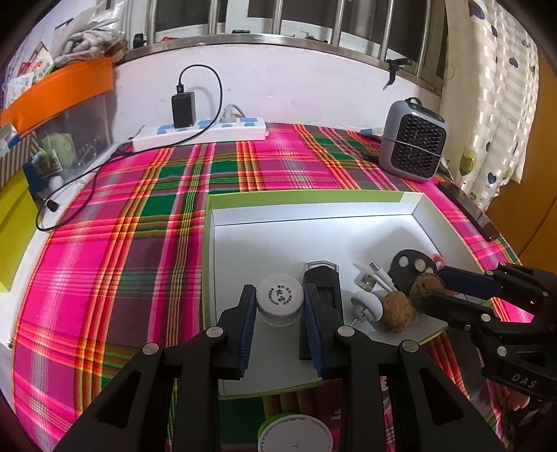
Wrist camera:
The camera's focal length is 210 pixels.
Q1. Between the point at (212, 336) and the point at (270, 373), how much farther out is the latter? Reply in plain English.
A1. Relative to the point at (212, 336), the point at (270, 373) is further back by 3.6 cm.

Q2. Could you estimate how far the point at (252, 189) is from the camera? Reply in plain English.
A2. In this image, the depth of the point at (252, 189) is roughly 24.4 cm.

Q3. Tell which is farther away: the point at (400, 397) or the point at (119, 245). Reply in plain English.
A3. As for the point at (400, 397) and the point at (119, 245), the farther away is the point at (119, 245).

